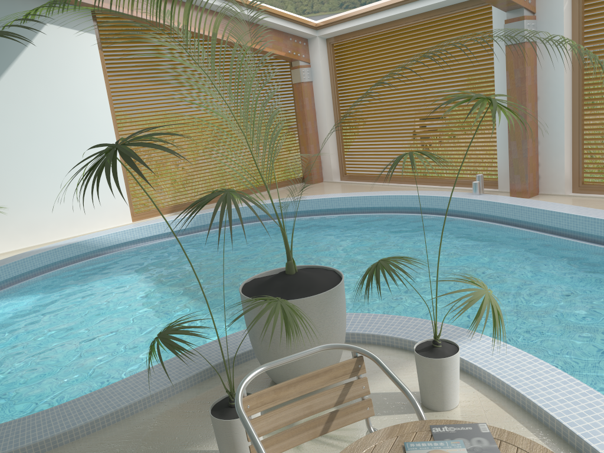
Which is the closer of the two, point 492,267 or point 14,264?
point 492,267

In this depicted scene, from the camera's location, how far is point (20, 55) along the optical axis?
26.6 feet

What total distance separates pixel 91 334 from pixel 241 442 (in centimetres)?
330

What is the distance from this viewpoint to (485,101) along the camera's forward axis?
8.52 ft

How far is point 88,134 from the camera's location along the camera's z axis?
8.84 metres

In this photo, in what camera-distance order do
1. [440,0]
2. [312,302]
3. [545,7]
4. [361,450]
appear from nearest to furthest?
[361,450] → [312,302] → [545,7] → [440,0]

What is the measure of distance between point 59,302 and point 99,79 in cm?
425

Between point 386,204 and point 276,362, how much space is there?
705 cm

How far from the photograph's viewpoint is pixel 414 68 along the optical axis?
381 inches

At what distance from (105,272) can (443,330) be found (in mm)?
5344

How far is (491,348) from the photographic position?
10.9 feet

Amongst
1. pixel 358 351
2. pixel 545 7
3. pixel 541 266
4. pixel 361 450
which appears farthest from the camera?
pixel 545 7

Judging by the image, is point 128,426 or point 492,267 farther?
point 492,267

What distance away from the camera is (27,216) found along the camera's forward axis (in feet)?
27.5

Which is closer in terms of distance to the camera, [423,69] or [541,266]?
[541,266]

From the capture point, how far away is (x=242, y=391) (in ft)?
6.37

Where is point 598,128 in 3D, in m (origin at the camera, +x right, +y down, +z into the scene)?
(4.20, -1.38, 7.40)

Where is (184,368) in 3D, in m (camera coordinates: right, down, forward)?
(-0.79, 0.96, 3.54)

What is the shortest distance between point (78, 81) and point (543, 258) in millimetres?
7507

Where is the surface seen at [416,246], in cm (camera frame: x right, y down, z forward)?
(150, 27, 685)

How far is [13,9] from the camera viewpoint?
7.97 meters

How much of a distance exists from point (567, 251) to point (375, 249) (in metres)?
2.28

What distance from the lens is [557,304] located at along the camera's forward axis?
4.63 meters
